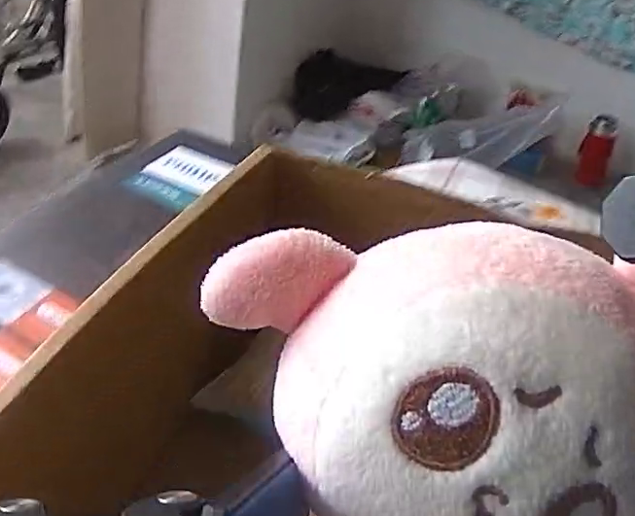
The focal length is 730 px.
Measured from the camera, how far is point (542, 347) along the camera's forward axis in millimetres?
122

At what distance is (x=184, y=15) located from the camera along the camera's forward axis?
1.59 m

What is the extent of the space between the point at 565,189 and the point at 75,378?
167.8 cm

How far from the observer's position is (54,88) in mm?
2009

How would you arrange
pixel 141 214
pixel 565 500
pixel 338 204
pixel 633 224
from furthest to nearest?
pixel 141 214 → pixel 338 204 → pixel 633 224 → pixel 565 500

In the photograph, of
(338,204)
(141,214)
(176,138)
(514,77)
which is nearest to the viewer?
(338,204)

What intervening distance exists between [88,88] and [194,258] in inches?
55.18

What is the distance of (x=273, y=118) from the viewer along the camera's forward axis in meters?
1.80

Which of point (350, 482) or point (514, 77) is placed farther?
point (514, 77)

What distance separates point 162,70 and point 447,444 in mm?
1681

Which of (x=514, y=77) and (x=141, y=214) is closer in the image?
(x=141, y=214)

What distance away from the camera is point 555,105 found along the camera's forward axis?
1722 mm

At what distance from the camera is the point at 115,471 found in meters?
0.34

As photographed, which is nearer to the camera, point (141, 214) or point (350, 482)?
point (350, 482)

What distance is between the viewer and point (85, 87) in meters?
1.63

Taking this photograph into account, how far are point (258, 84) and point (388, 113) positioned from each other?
0.33 m

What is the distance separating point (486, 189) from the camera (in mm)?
717

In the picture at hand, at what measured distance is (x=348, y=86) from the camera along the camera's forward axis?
1873 millimetres

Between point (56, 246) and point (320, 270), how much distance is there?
539 mm

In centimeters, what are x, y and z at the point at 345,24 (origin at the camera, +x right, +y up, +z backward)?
(6.0, 66.7, -202.9)

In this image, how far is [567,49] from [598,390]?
1.88m

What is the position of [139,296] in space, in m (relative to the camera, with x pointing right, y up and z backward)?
(-0.087, -0.018, -0.347)

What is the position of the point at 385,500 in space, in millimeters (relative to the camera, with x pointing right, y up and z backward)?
(11, -43, -124)
